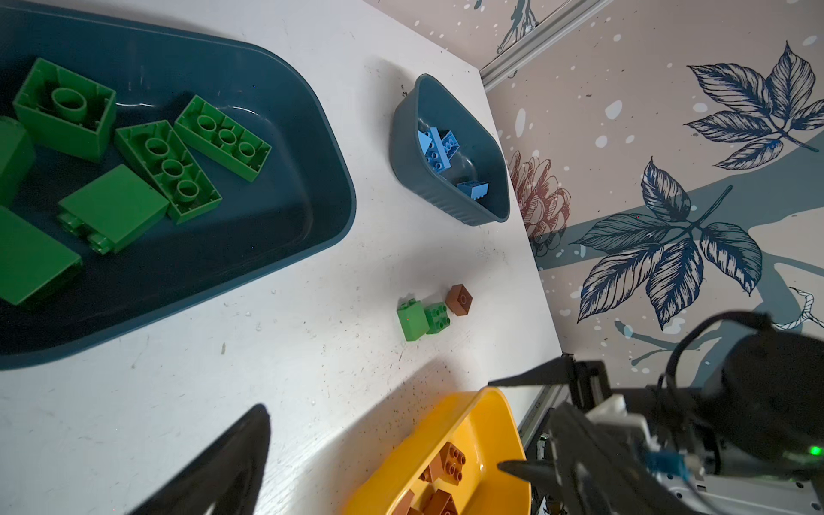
* **range to the yellow tray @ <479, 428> from gripper tips:** 0.365 m
* **horizontal and vertical TCP correction for the green brick @ <113, 210>:** 0.178 m to the left and 0.030 m up
* **the green brick @ <113, 210> depth along approach from the fingertips:** 0.108 m
* **the brown lego @ <459, 299> side-to-side offset from the jaws:** 0.076 m to the right
* **tool tip to the brown lego @ <459, 299> along axis:** 0.288 m
